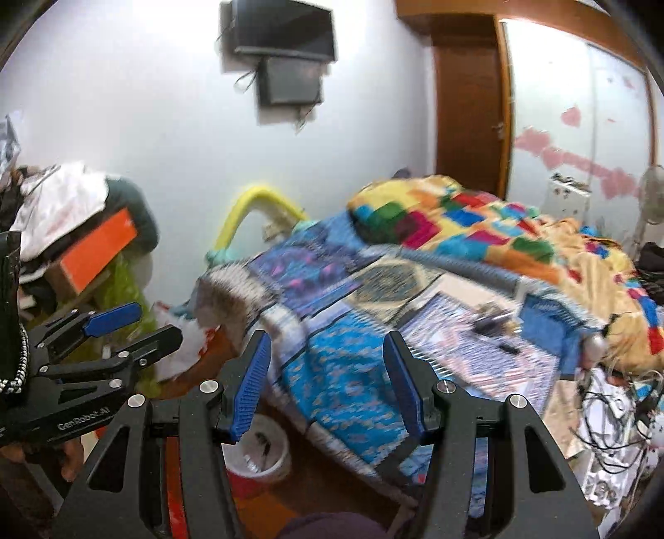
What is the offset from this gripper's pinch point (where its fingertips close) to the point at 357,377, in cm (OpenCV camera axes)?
(5.5, 13.9, 28.2)

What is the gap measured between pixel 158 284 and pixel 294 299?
89.6cm

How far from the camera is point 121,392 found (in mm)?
78

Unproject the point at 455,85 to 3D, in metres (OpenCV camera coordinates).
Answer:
(1.429, -2.062, 1.940)

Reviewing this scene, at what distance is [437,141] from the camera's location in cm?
246.5

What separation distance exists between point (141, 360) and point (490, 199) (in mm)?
1359

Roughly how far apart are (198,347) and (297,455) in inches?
24.11

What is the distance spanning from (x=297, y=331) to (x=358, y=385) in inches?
6.07

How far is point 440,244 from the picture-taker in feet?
2.424

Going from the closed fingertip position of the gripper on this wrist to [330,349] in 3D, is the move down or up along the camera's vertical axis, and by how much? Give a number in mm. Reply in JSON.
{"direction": "down", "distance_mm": 97}

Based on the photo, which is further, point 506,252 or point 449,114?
point 449,114

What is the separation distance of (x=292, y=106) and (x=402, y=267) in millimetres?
1175

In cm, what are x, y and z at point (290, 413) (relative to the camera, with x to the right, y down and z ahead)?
(-6.8, 28.3, 46.5)

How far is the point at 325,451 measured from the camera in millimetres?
403

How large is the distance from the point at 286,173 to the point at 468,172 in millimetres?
2160

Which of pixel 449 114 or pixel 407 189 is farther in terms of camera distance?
pixel 449 114

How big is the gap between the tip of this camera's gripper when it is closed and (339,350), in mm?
325

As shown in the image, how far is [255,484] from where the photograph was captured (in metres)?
0.554

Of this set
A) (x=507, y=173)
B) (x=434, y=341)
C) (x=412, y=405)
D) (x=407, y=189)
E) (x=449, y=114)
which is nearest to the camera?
(x=412, y=405)

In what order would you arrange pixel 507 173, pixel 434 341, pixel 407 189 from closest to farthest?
pixel 434 341
pixel 407 189
pixel 507 173

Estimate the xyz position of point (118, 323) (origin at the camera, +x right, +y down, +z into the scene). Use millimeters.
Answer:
(-170, 40, 158)

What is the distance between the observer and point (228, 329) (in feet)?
2.012

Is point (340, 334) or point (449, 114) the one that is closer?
point (340, 334)

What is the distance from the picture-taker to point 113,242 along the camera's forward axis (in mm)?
497

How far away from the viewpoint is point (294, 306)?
1.721ft

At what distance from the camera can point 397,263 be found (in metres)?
0.663

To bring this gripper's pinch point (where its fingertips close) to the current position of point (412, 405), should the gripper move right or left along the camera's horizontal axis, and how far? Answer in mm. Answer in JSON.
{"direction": "right", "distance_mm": 28}
